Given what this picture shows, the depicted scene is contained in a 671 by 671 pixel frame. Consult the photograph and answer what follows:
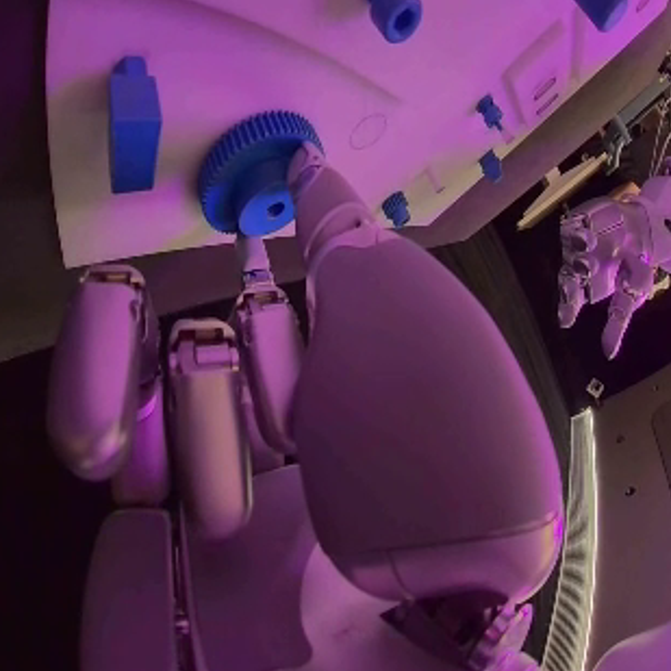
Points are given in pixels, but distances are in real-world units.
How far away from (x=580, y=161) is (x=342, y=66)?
1.785 meters

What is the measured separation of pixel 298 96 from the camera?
0.102 m

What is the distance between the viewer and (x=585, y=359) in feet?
6.957

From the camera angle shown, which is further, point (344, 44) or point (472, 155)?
point (472, 155)

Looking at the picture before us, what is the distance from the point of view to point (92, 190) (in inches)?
3.37

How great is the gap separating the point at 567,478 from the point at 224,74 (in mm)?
2651

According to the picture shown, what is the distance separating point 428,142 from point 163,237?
181 millimetres

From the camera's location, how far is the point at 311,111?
0.112 metres

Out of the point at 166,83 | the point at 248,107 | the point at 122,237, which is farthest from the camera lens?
the point at 122,237

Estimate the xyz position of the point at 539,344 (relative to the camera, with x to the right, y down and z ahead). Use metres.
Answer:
(1.715, 0.102, 2.134)

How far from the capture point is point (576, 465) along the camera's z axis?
1.815m

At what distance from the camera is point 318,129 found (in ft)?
0.409

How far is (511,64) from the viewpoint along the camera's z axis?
0.447 feet

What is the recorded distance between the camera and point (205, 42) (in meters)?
0.064

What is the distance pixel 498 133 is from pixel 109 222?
306 mm

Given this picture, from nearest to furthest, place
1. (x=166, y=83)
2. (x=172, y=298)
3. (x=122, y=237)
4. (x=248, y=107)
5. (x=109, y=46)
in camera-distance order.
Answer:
(x=109, y=46) → (x=166, y=83) → (x=248, y=107) → (x=122, y=237) → (x=172, y=298)

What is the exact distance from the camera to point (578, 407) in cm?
214.4

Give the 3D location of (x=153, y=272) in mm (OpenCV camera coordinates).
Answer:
(-117, -30, 164)

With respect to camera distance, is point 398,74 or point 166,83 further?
point 398,74

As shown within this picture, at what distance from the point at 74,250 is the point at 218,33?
0.107 metres

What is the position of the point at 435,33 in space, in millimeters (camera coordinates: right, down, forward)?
(45, -105, 96)

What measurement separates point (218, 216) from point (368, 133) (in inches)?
3.53

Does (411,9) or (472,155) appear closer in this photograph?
(411,9)
